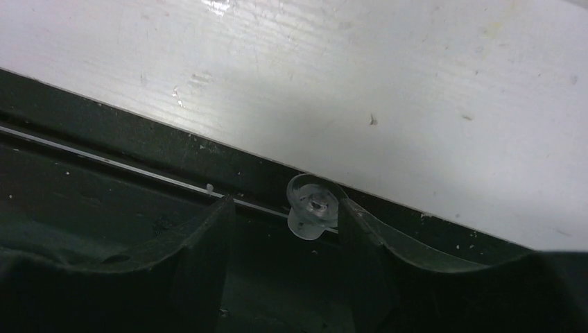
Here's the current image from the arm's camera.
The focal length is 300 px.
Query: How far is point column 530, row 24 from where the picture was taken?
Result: 146 mm
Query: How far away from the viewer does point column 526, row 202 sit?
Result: 171 mm
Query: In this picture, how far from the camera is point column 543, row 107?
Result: 157 mm
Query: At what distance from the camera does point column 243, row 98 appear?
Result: 152 mm
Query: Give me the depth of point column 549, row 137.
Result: 161 mm
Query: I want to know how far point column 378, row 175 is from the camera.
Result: 165 mm
